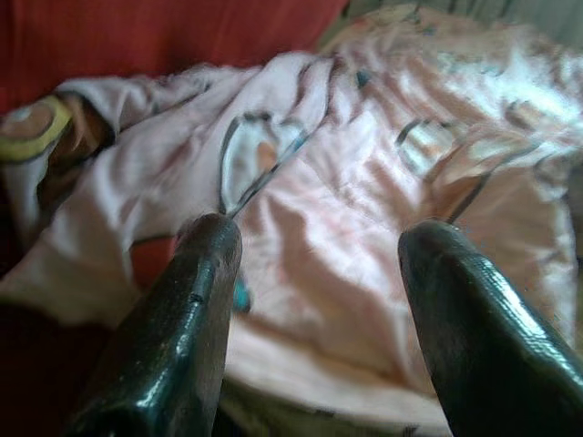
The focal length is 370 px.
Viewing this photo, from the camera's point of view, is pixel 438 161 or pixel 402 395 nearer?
pixel 402 395

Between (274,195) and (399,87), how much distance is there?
42.9 cm

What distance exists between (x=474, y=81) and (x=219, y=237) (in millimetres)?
880

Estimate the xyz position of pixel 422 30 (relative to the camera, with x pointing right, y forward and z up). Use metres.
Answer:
(0.381, 1.042, 0.536)

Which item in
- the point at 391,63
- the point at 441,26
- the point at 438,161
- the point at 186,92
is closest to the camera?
the point at 186,92

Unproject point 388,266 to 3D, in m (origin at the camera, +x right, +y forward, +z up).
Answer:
(0.089, 0.328, -0.044)

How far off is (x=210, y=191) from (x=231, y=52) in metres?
0.256

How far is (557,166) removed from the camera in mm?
310

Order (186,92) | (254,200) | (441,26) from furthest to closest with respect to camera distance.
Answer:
(441,26) → (186,92) → (254,200)

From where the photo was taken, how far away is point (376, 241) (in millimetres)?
349

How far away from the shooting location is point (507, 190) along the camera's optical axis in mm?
308

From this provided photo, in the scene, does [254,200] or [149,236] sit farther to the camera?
[254,200]

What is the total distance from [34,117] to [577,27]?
1.663 metres

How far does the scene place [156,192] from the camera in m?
0.296

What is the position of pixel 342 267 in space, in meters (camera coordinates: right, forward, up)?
(0.044, 0.301, -0.041)

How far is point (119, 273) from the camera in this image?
281 mm

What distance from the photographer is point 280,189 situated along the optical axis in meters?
0.342

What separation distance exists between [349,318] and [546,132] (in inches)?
23.30

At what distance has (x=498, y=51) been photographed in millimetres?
973

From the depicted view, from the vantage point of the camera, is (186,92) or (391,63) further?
(391,63)

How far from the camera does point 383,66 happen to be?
729 millimetres

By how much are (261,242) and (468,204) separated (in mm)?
191

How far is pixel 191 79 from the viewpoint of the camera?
15.35 inches
